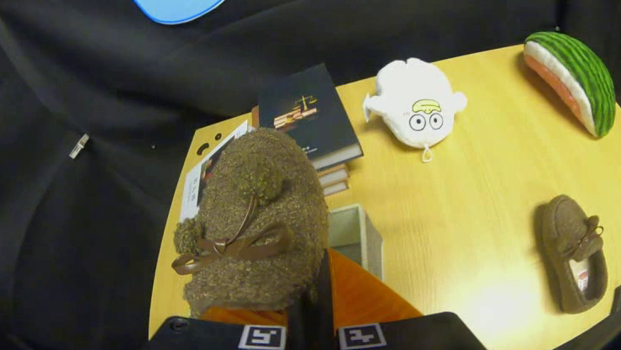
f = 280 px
(1) So how far away from us is point [420, 238] in this picture? Measure in cm.
Solution: 41.0
(2) So how far away from us is point [402, 237] in this picture? Measure in cm.
Solution: 42.3
(3) So how far away from us is point [170, 37] in this picture? Measure in cm.
Solution: 57.3
(4) So how far away from us is point [170, 226] in this picture? Measure in cm.
Solution: 62.7
